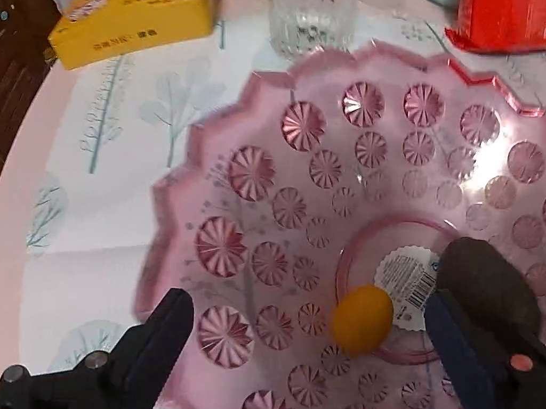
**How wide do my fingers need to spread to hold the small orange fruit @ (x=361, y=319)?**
approx. 3.8 centimeters

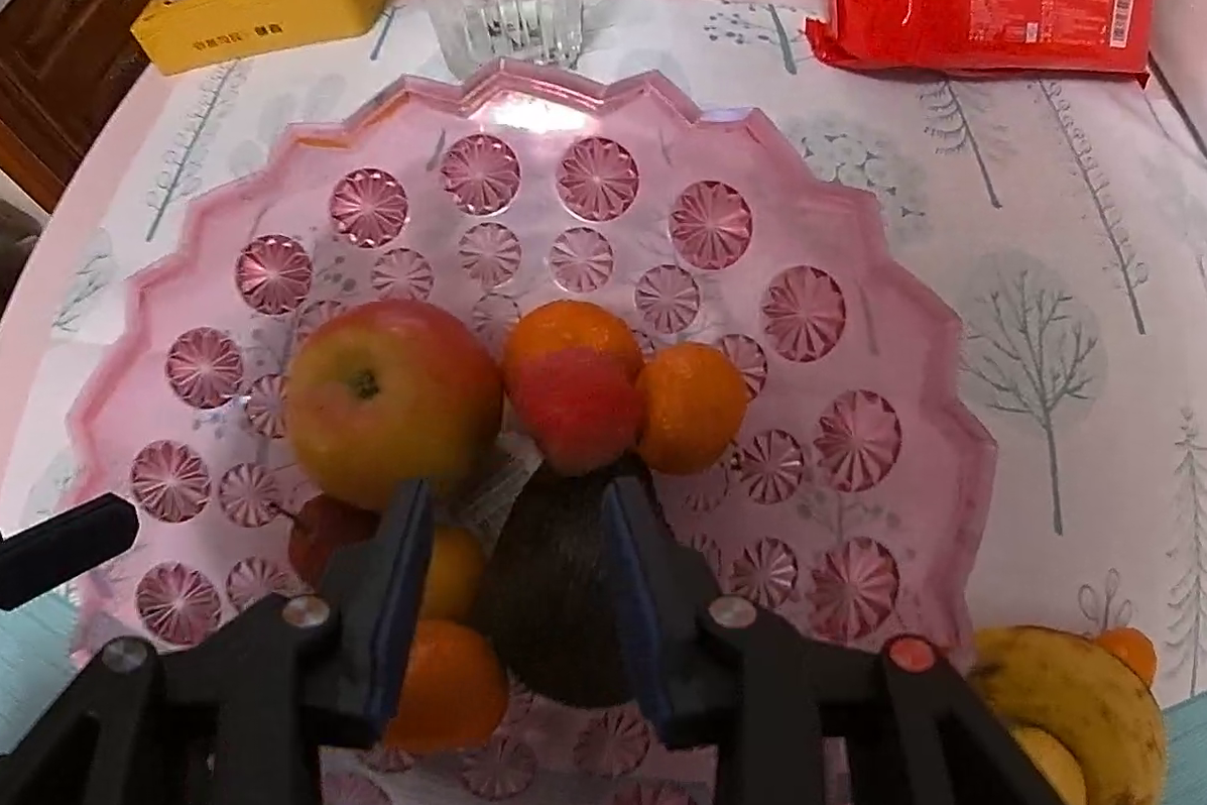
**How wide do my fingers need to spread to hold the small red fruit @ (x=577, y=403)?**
approx. 2.8 centimeters

